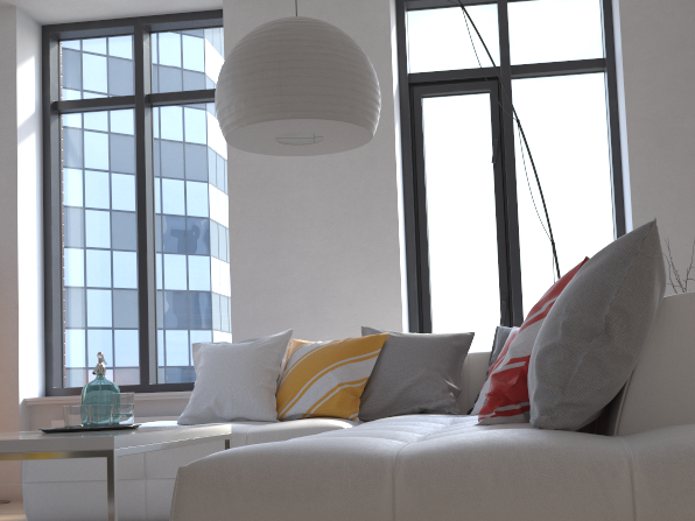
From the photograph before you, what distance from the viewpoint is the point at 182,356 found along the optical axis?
6.50m

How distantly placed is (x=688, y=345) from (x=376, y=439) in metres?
0.73

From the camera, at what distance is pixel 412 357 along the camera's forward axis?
15.3ft

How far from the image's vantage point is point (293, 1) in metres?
6.19

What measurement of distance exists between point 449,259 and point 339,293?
797 millimetres

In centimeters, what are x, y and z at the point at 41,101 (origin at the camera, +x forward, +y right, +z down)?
(673, -196, -101)

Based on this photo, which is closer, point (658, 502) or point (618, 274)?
point (658, 502)

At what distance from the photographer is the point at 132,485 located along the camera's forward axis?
408cm

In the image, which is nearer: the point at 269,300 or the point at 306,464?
the point at 306,464

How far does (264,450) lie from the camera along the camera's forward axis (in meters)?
1.91

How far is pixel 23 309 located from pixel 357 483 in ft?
16.0

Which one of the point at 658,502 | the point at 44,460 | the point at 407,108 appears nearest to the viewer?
the point at 658,502

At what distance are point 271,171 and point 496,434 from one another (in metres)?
4.28

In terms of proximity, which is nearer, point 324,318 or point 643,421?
point 643,421

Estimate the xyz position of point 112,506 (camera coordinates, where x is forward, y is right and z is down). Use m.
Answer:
(2.58, -0.59, 0.62)

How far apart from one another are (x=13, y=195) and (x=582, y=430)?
4310 millimetres

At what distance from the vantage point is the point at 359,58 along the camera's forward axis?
143 inches

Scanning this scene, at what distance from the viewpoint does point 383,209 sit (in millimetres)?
5942

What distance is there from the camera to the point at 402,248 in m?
6.06

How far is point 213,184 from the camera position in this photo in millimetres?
6617

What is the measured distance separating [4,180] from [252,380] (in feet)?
8.32

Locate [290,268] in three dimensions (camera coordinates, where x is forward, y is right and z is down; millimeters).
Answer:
(5987, -326, 49)

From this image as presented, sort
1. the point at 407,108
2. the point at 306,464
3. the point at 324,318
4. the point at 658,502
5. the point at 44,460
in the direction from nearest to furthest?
the point at 658,502 → the point at 306,464 → the point at 44,460 → the point at 324,318 → the point at 407,108
